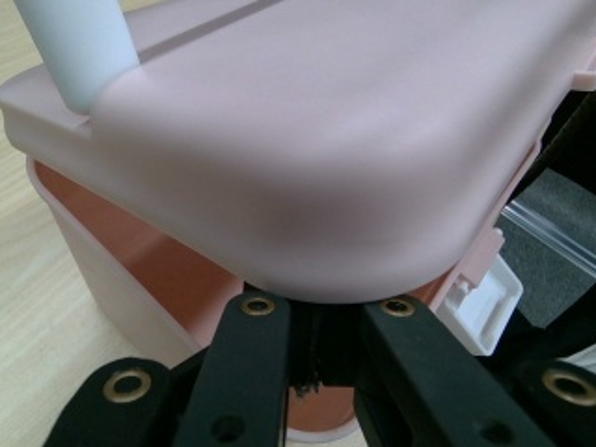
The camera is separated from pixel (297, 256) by 7.4 centimeters.
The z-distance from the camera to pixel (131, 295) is 14.6 centimeters.
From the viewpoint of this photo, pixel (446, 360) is 6.2 centimeters away.
